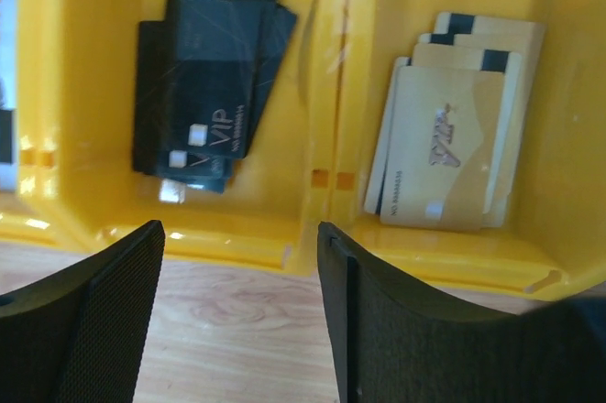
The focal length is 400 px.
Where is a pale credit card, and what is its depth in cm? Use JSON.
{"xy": [449, 98], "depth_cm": 20.8}
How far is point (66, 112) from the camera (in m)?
0.164
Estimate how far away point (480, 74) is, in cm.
20.5
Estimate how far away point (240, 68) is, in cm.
21.5
